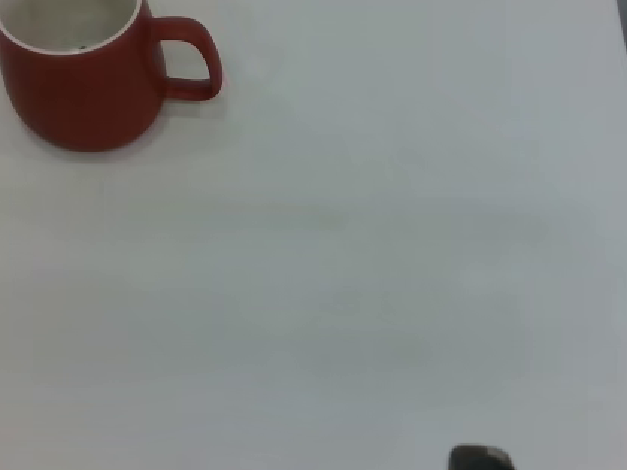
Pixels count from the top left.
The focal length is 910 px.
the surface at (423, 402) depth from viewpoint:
48.3cm
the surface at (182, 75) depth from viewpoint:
58.9cm
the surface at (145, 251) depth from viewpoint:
52.0cm
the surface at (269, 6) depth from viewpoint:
62.4cm
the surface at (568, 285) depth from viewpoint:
52.6cm
